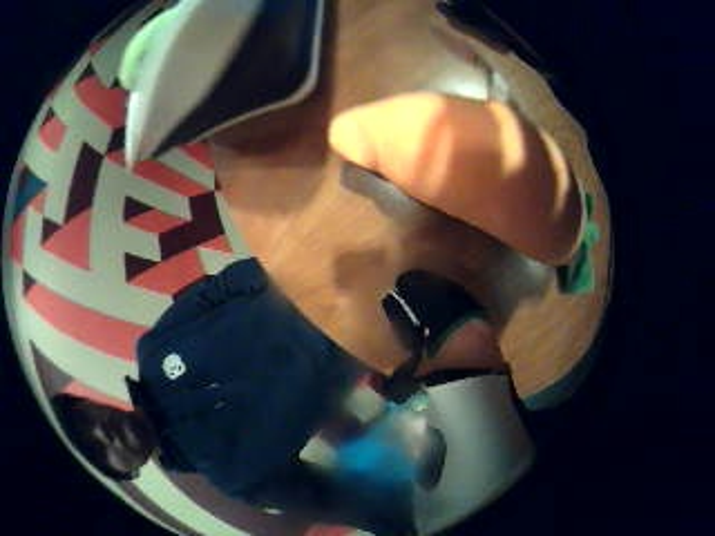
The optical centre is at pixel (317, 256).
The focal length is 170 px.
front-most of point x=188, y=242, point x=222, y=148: point x=222, y=148
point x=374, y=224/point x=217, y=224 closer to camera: point x=374, y=224
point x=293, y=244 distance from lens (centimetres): 17.6
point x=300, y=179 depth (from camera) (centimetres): 14.5
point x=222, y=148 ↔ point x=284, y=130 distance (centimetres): 11.2
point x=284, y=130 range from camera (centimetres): 13.5
